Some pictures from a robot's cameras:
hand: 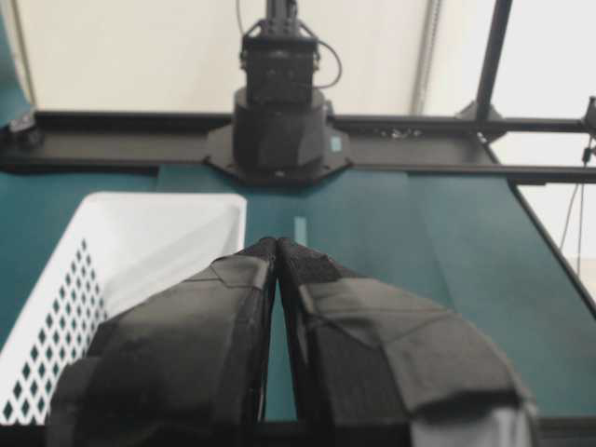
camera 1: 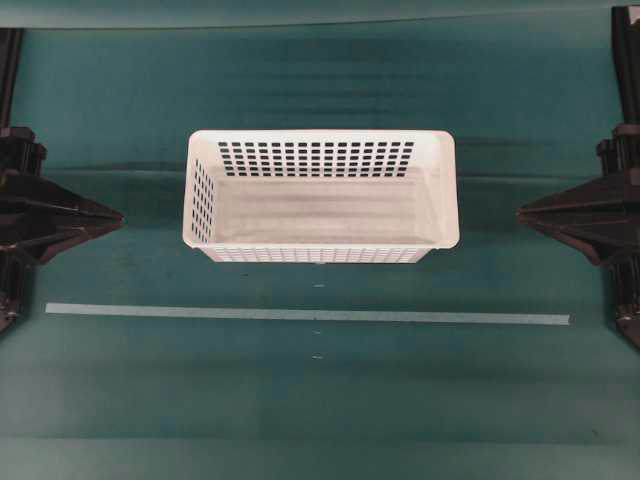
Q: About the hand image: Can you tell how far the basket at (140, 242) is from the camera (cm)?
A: 49.0 centimeters
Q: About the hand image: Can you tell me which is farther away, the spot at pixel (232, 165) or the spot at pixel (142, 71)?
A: the spot at pixel (142, 71)
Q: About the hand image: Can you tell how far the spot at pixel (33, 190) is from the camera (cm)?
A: 67.9 centimeters
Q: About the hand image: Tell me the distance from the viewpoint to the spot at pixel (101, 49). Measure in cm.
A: 114.2 centimeters
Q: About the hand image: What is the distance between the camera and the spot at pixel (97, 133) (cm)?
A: 78.4 centimeters
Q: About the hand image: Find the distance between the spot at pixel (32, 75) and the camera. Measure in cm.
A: 116.5 centimeters
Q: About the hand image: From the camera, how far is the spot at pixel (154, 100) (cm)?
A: 119.8 centimeters
